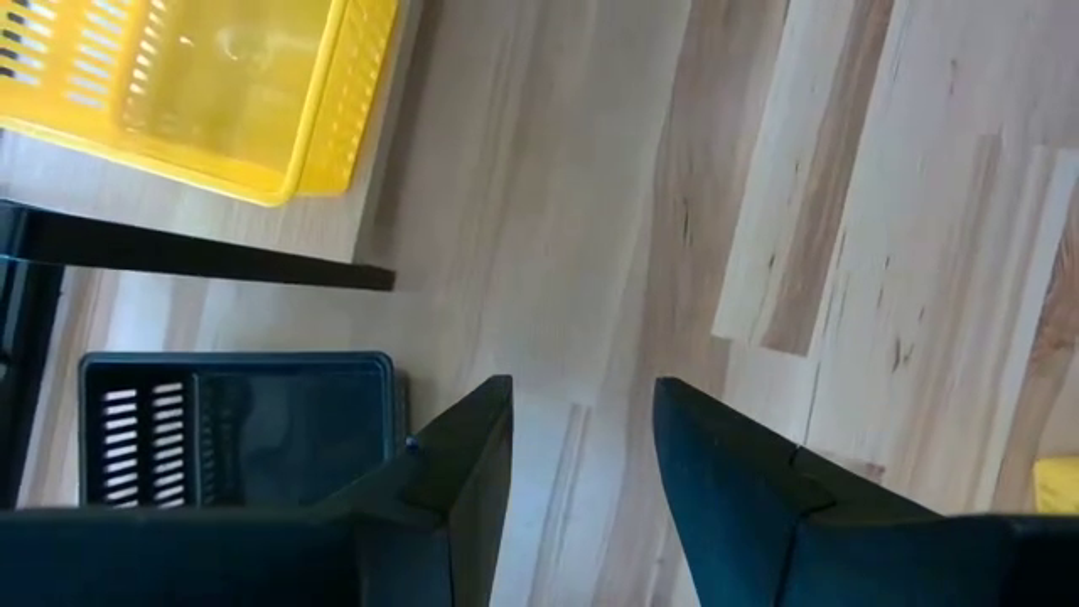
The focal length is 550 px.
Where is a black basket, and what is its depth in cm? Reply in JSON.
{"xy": [214, 429], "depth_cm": 30.0}
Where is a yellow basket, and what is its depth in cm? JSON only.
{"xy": [211, 91], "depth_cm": 25.7}
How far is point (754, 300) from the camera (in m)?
0.256
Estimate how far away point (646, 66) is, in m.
0.264
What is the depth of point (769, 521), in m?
0.064
